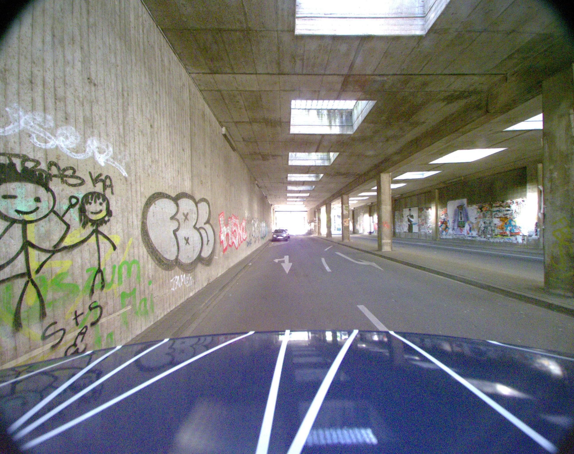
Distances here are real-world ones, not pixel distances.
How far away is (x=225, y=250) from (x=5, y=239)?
18.1 feet

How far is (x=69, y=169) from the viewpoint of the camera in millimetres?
2017

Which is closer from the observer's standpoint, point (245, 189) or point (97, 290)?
point (97, 290)

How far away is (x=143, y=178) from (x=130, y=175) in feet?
0.89

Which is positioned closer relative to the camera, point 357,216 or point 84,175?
point 84,175

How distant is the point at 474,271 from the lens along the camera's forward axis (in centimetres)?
635

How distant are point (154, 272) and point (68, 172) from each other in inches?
68.3

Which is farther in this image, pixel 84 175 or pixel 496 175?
pixel 496 175

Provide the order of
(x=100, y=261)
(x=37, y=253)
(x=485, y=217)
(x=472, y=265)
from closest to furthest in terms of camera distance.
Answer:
(x=37, y=253), (x=100, y=261), (x=472, y=265), (x=485, y=217)

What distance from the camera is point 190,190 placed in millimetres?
4531

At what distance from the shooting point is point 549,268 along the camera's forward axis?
379 cm

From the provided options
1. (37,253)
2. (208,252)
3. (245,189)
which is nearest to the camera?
(37,253)

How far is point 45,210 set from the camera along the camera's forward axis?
1794mm

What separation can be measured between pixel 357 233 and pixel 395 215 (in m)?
12.7

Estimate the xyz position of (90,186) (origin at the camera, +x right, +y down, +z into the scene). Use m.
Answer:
(-2.18, -0.47, 2.22)

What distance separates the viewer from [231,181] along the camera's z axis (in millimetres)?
7924

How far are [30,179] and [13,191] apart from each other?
0.53 feet

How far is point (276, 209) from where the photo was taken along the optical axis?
40943 mm

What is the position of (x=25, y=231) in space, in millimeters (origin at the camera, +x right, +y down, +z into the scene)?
(-2151, 23, 1653)

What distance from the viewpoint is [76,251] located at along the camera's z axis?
2023 mm

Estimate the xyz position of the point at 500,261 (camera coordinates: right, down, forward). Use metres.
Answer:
(8.98, 1.36, 8.53)

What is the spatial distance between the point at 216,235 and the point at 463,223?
58.6 feet

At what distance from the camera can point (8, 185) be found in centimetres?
157
